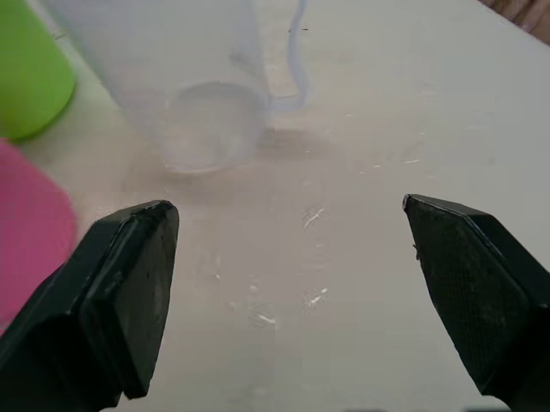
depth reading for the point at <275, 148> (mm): 216
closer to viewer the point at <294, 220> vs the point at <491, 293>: point at <491, 293>
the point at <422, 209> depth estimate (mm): 90
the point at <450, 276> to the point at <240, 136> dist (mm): 157
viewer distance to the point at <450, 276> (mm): 76
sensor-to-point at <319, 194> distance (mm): 196
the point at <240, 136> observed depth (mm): 209
